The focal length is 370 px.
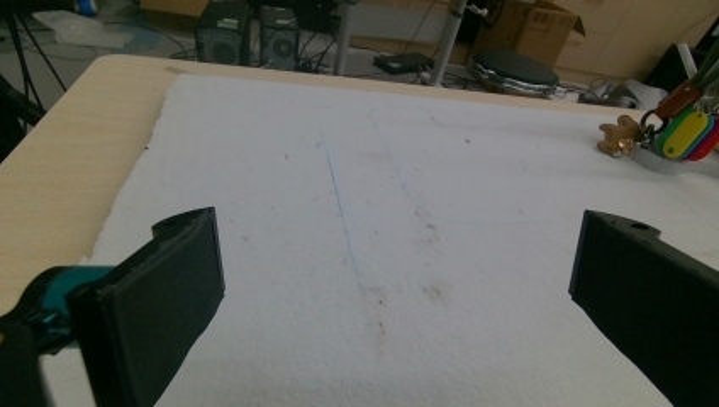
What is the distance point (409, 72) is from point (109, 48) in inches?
60.39

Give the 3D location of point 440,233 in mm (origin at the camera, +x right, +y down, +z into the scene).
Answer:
(55, 20, 251)

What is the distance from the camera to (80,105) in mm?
321

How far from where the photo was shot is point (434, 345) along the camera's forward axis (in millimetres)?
185

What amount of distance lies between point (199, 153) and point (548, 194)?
285 millimetres

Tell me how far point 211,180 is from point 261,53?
5.000 ft

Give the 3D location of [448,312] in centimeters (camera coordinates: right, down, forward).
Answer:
(4.9, 6.0, 20.2)

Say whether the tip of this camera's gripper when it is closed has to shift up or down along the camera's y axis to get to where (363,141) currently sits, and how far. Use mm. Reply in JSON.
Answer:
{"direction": "up", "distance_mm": 62}

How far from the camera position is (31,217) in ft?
0.722

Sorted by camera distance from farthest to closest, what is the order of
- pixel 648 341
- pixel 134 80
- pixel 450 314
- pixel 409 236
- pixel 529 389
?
pixel 134 80, pixel 409 236, pixel 450 314, pixel 529 389, pixel 648 341

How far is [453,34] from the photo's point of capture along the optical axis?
6.197 ft

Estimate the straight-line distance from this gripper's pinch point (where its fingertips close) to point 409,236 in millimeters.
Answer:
132

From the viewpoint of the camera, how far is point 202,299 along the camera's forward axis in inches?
3.17

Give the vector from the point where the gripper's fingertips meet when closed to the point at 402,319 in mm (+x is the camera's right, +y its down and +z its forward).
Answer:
(13, 53, 80)

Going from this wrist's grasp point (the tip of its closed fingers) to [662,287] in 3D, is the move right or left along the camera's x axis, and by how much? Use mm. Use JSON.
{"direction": "right", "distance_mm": 47}

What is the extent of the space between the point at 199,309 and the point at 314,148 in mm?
232

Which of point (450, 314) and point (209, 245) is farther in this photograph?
point (450, 314)

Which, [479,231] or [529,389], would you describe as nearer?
[529,389]

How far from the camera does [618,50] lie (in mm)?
2268

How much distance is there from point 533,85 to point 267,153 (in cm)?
115.5

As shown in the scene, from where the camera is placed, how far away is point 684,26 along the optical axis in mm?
2226

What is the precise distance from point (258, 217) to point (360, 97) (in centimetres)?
21.3

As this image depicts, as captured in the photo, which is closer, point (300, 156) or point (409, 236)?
point (409, 236)

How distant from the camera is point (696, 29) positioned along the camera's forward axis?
2245 millimetres

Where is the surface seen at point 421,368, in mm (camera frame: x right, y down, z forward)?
(29, 79, 174)

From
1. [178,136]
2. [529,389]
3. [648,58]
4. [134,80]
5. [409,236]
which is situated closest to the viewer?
[529,389]

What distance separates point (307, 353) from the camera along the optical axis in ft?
0.559
